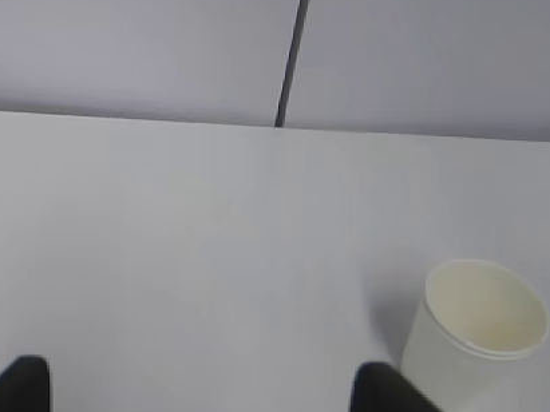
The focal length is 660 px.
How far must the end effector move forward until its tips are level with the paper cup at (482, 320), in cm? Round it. 29 cm
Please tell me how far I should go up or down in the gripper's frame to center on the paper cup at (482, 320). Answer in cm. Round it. 15 cm down
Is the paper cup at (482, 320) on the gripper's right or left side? right
